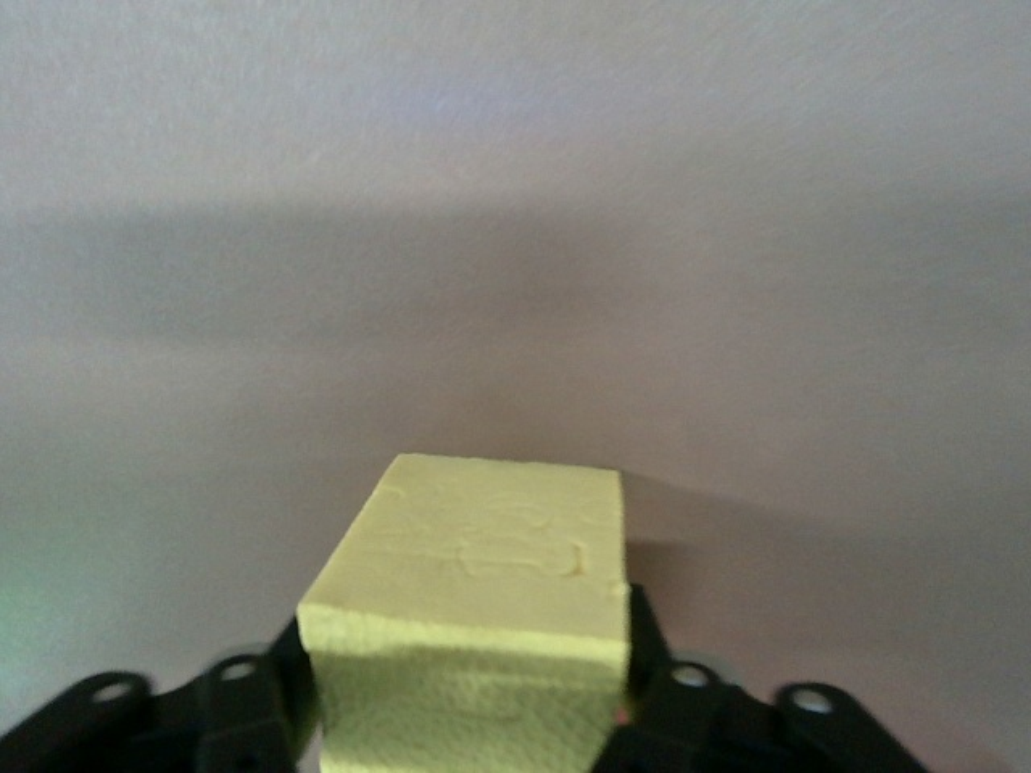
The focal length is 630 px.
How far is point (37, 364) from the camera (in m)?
0.169
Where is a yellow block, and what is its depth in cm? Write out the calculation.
Location: (463, 619)
Edges: (298, 613), (627, 613)
Apparent size = 627 - 298 = 329 px
Real size ≈ 5.8 cm
Depth = focal length · real size / apparent size = 630 · 5.8 / 329 = 11.1 cm
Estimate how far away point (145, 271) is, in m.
0.153
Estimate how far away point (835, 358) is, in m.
0.138
